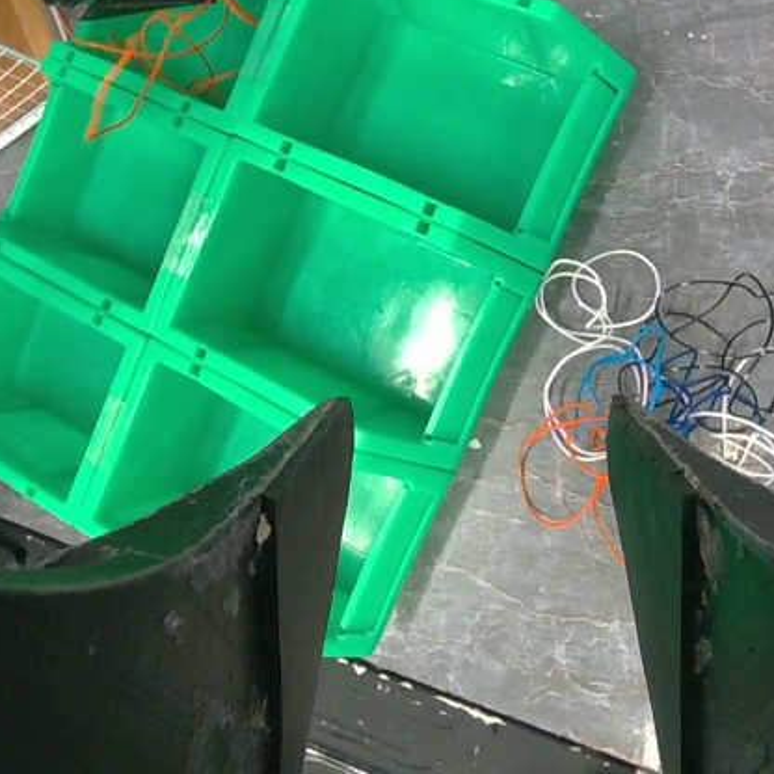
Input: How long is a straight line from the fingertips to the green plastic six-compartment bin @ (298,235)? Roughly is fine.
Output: Approximately 35 cm.
